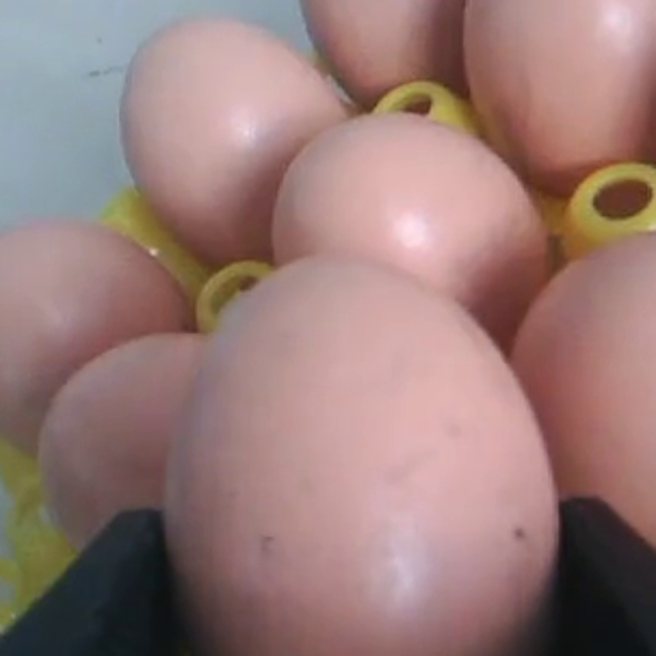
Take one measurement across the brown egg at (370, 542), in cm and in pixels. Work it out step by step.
Real size ≈ 3.8 cm
Edge pixels: (165, 517), (552, 566)
Apparent size = √((552 − 165)² + (566 − 517)²) = 390 px
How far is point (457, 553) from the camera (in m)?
0.095
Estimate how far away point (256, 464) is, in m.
0.098
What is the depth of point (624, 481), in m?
0.125
